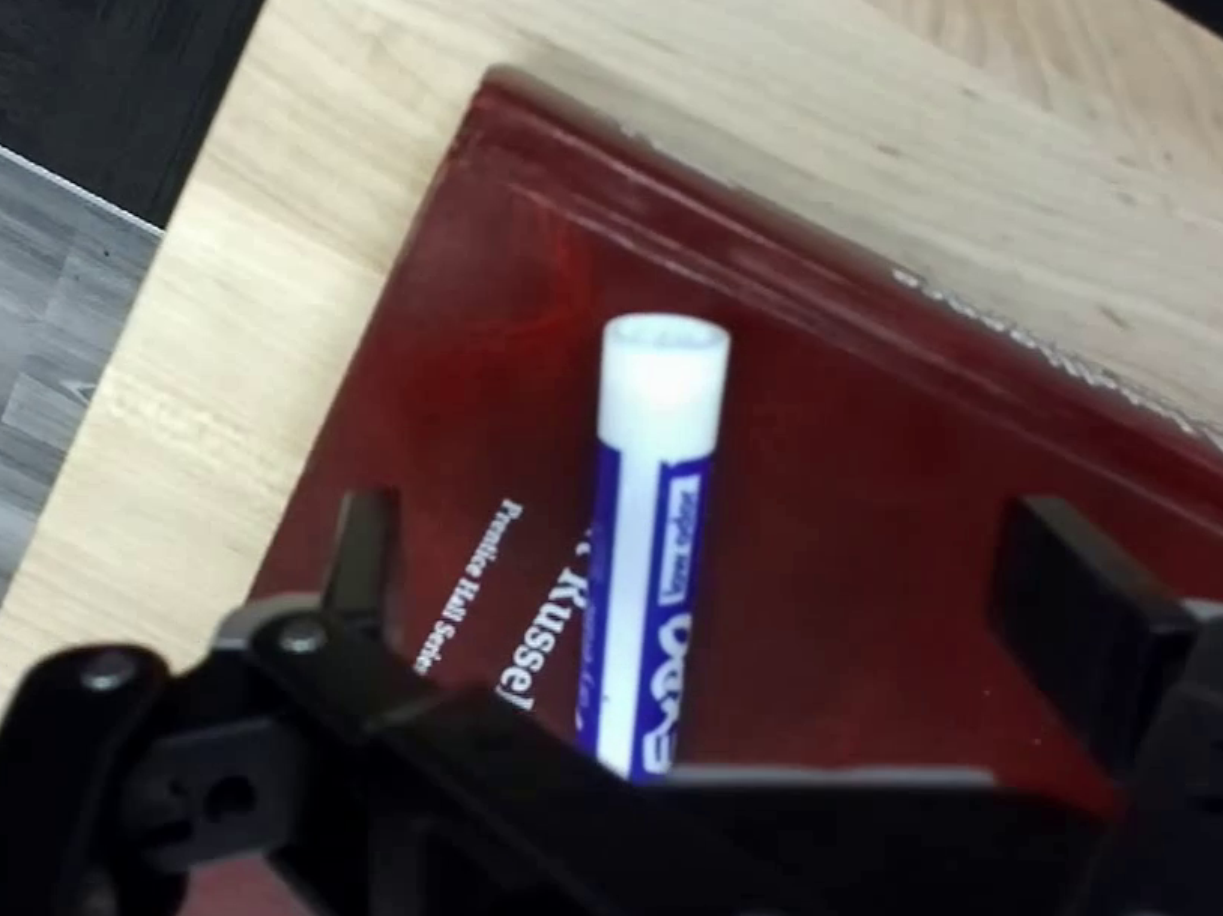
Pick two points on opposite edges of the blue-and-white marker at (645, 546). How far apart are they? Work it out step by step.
Real size ~ 1.7 cm
Edges: (592, 539), (698, 554)
Apparent size = sqrt((698 - 592)**2 + (554 - 539)**2) = 107 px
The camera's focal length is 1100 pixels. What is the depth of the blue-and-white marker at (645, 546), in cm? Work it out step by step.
Distance from the camera = focal length * real size / apparent size = 1100 * 1.7 / 107 = 17.5 cm
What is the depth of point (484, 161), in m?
0.167
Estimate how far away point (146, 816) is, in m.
0.106
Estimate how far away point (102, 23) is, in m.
1.024
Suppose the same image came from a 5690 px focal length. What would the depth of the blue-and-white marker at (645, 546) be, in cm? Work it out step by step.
Distance from the camera = focal length * real size / apparent size = 5690 * 1.7 / 107 = 90.4 cm
